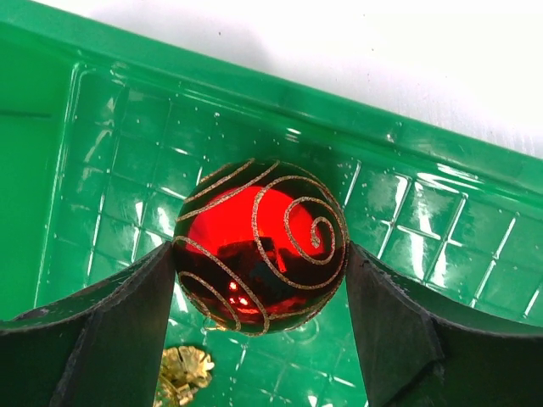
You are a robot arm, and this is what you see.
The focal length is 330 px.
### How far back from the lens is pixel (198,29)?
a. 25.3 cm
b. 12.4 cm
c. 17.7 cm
c

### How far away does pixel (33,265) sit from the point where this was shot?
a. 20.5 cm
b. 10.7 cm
a

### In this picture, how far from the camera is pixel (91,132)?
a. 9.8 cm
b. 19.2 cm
b

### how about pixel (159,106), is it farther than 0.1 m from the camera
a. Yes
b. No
a

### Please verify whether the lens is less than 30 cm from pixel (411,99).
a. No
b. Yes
b

